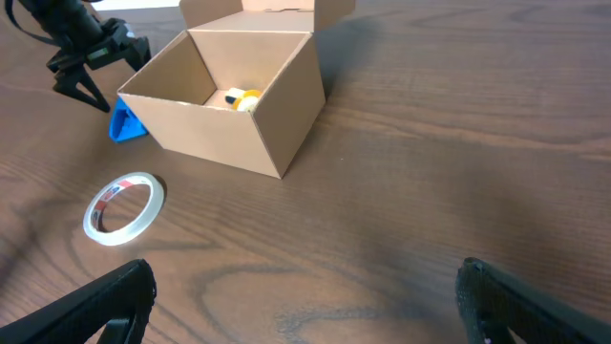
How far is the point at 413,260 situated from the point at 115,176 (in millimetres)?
384

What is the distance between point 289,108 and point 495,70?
26.6 centimetres

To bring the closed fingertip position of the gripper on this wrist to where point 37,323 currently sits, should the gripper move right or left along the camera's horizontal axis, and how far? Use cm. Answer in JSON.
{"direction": "left", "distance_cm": 4.9}

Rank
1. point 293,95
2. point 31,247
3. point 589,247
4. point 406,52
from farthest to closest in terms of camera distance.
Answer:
1. point 406,52
2. point 31,247
3. point 293,95
4. point 589,247

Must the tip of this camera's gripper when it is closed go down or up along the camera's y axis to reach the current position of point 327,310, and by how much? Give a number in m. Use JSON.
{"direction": "down", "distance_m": 0.079}

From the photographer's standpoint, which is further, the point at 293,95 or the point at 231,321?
the point at 293,95

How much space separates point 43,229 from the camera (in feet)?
1.251

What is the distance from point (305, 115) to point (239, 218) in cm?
14.1

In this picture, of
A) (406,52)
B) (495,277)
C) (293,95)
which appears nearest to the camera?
(495,277)

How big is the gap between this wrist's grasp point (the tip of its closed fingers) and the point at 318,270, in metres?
0.188

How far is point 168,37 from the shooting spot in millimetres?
660

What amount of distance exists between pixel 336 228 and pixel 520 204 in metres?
0.164

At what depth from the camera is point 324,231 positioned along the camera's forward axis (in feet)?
0.974

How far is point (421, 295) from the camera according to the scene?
0.244 m

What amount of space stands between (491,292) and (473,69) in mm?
391

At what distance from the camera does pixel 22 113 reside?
58.8cm

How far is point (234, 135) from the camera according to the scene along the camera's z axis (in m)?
0.315

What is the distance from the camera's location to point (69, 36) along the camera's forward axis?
391 millimetres

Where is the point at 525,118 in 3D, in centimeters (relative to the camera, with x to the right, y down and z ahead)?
(23.8, -5.6, 32.8)

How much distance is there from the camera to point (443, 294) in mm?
241

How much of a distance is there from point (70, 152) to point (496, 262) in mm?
569

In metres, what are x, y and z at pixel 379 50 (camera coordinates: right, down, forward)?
(0.115, -0.180, 0.462)

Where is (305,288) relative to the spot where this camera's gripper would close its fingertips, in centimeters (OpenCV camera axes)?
(0.3, 6.7, 17.3)

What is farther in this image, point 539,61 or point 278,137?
point 539,61

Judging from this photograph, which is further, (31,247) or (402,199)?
(31,247)

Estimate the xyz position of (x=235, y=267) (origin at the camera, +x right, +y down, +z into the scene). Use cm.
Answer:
(-6.4, 9.2, 29.4)

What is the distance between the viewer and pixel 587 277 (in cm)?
22.7
